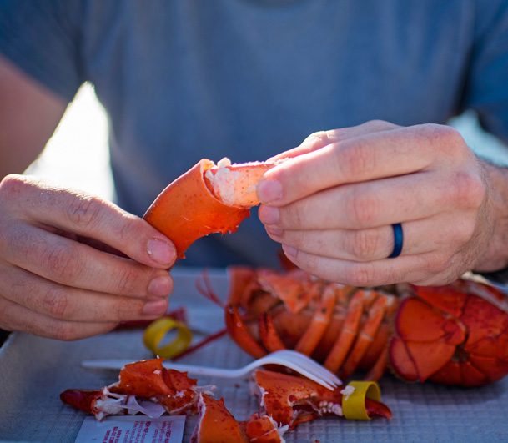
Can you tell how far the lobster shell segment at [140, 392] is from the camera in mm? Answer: 373 millimeters
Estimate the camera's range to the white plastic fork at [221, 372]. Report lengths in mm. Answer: 408 millimeters
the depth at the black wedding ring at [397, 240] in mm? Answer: 342 millimeters
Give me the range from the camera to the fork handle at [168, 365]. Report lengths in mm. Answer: 412 millimeters
